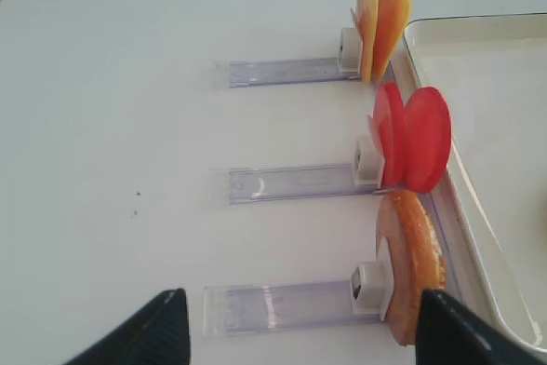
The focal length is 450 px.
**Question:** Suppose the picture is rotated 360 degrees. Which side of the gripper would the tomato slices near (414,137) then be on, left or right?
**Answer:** right

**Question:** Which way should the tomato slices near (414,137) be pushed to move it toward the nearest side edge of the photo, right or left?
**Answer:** right

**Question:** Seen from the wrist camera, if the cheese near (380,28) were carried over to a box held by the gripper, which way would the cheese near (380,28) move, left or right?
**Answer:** left

